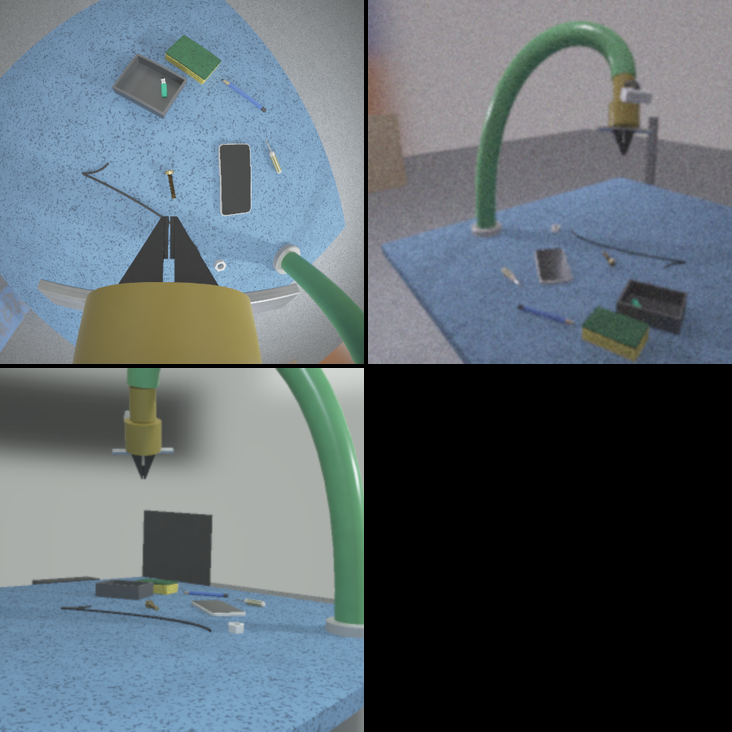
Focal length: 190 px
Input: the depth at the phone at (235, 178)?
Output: Around 41.3cm.
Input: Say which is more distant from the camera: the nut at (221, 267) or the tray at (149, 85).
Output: It's the nut.
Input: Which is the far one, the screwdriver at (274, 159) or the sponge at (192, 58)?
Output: The screwdriver, I'd say.
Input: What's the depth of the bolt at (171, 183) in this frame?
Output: Estimated at 38.9cm.
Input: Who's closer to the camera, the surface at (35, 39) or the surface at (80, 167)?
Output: The surface at (80, 167) is closer to the camera.
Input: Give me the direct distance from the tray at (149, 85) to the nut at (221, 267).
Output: I'd say 45.0cm.
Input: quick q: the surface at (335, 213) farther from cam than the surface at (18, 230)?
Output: yes
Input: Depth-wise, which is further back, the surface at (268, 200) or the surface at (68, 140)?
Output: Farther: the surface at (268, 200)
